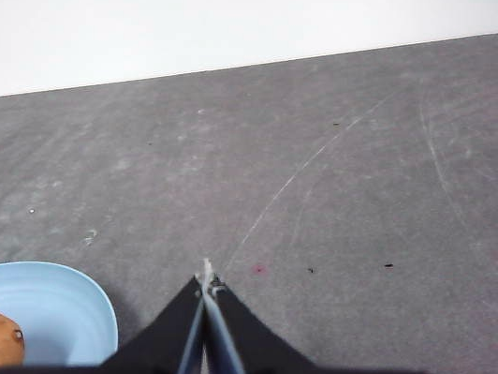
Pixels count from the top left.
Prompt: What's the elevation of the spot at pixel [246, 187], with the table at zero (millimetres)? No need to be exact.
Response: 0

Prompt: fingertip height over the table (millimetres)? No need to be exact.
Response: 121

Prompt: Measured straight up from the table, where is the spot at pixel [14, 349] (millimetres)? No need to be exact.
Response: 40

